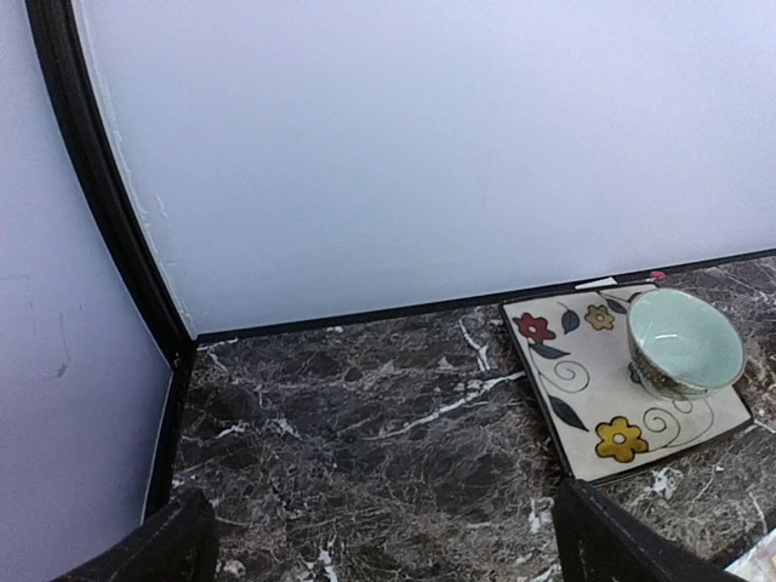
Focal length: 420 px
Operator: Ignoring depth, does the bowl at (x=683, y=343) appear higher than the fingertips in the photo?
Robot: Yes.
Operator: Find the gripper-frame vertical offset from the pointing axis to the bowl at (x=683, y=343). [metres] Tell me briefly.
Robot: Go 0.08 metres down.
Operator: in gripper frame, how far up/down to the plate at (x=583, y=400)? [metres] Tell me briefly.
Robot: It's 0.13 metres down in the gripper's frame.
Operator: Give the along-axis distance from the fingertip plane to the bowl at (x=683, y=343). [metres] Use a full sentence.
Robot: The bowl at (x=683, y=343) lies ahead of the gripper tips, along the gripper axis, by 0.20 metres.
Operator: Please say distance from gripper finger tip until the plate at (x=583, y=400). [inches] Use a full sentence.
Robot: The straight-line distance between the gripper tips and the plate at (x=583, y=400) is 11 inches.
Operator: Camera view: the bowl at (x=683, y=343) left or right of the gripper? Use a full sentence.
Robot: From the hand's current position, the bowl at (x=683, y=343) is to the right.
